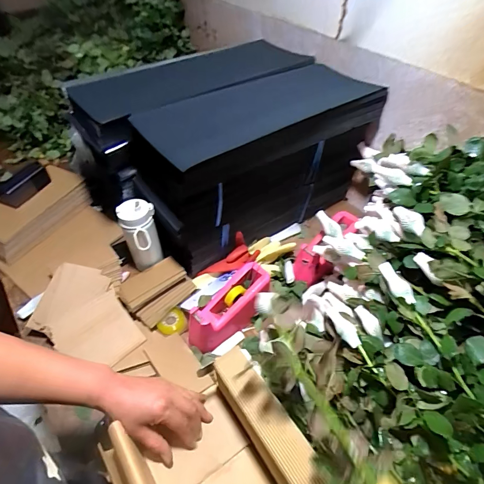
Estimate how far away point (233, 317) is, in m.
0.69
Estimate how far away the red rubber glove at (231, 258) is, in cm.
81.6
